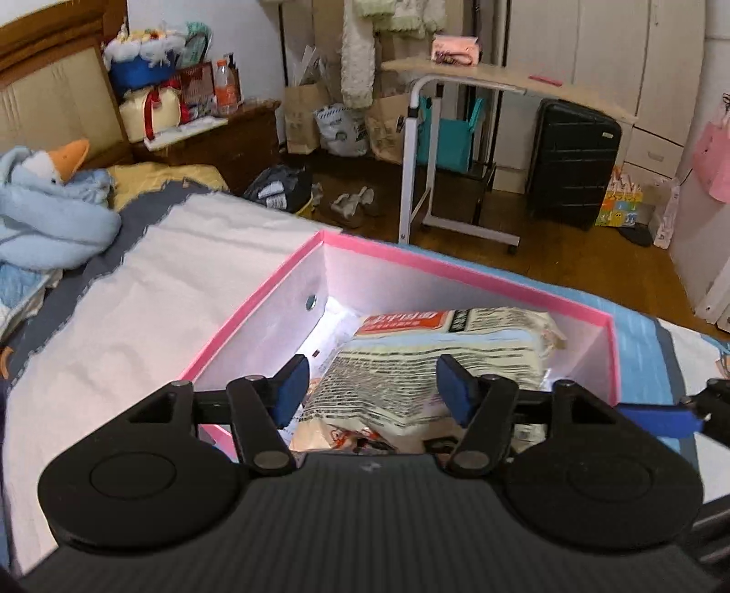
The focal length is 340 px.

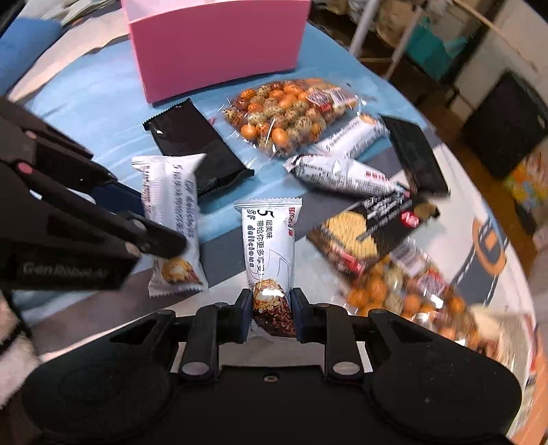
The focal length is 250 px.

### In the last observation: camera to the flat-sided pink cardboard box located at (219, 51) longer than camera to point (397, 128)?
Nope.

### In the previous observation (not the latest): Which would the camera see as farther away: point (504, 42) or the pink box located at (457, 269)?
point (504, 42)

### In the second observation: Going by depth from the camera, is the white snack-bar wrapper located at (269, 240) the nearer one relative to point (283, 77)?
Yep.

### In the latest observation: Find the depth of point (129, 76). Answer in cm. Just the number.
27.2

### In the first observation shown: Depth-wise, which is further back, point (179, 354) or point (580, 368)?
point (179, 354)

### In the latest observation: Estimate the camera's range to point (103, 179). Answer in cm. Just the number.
13.4

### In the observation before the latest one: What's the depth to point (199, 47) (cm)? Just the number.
83.4

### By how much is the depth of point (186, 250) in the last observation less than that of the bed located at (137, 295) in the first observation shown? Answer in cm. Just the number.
24.4

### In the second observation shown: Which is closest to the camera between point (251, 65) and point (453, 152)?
point (251, 65)

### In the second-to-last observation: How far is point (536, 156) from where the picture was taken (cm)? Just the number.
120.6

